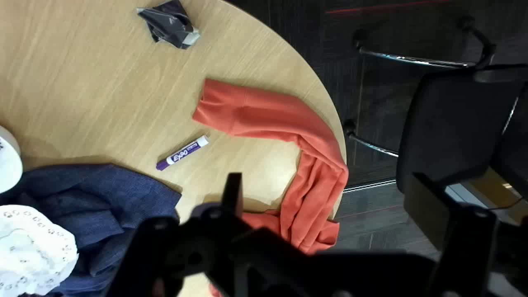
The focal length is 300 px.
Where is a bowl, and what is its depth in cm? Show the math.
Position in the image: (8, 165)
Edges: (11, 133), (11, 188)
Span in the image = 188 - 133 = 55 px
Real span ≈ 9.2 cm
Distance from the camera = focal length * real span / span in the image = 300 * 9.2 / 55 = 50.2 cm
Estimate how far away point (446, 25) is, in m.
1.475
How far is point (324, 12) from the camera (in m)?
1.342
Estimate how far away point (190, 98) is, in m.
0.556
